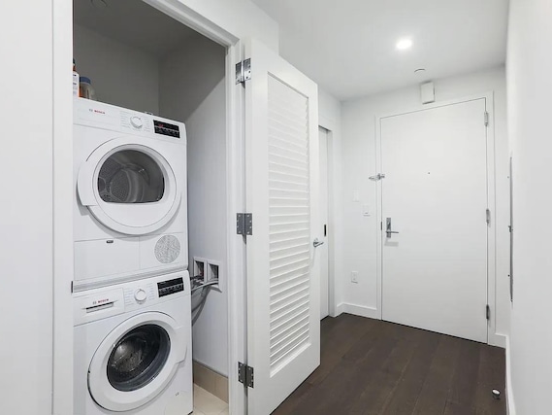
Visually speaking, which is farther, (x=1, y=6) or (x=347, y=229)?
(x=347, y=229)

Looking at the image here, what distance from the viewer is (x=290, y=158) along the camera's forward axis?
185 centimetres

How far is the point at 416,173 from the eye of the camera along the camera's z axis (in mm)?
2802

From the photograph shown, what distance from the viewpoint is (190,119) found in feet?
6.72

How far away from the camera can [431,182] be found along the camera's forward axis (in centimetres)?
272

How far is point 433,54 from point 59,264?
2766 millimetres

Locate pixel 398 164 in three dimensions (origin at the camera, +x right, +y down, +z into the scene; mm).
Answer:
(1270, -443, 2909)

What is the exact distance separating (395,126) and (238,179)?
2083mm

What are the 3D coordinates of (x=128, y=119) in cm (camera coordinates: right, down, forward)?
(-72, -43, 141)

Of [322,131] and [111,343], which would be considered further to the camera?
[322,131]

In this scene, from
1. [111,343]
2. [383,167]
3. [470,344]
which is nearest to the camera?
[111,343]

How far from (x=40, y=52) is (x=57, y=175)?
38 centimetres

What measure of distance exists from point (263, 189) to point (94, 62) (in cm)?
159

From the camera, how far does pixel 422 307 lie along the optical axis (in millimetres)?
2778

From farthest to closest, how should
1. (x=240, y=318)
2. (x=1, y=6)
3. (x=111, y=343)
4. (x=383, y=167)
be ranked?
(x=383, y=167)
(x=240, y=318)
(x=111, y=343)
(x=1, y=6)

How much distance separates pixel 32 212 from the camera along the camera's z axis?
2.93ft

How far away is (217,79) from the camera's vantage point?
1863mm

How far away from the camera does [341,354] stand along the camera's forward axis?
2342mm

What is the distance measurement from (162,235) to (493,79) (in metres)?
2.96

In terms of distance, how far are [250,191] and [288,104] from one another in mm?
690

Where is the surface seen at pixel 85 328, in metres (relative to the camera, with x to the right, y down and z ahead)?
(-0.80, 0.51, 1.22)

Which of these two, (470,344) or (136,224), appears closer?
(136,224)

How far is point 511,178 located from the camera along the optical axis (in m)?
1.71
